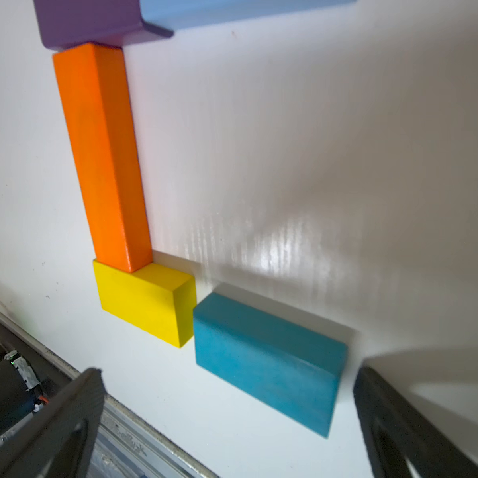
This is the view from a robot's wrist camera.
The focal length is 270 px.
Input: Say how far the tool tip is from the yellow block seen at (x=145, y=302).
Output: 2.2 in
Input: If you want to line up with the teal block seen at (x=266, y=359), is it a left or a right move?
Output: right
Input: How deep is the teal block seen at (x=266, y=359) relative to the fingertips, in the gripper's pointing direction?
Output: 0.2 in
